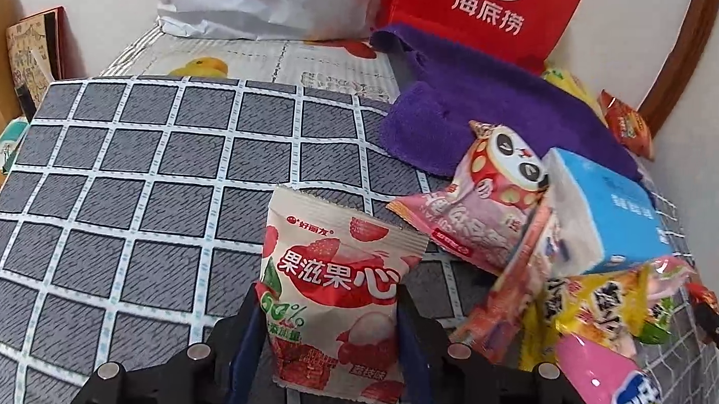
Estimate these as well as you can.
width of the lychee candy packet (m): 0.048
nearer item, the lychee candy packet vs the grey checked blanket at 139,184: lychee candy packet
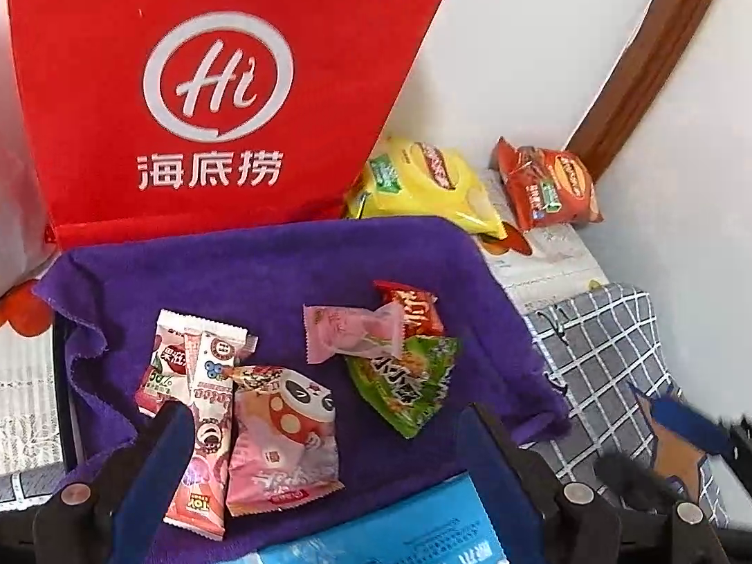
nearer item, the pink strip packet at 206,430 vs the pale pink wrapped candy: pink strip packet
